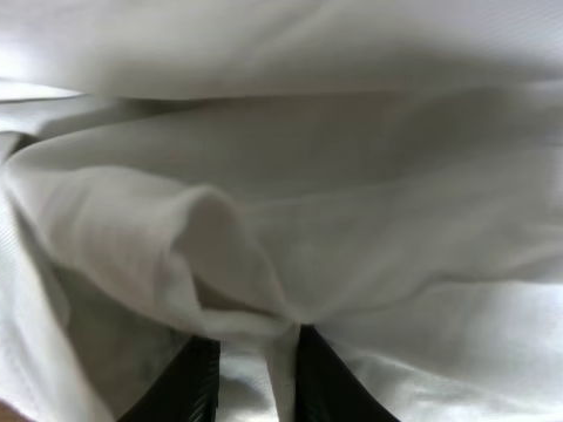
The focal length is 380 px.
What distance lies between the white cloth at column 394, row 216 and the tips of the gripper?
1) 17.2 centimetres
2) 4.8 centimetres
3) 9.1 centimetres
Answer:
2) 4.8 centimetres
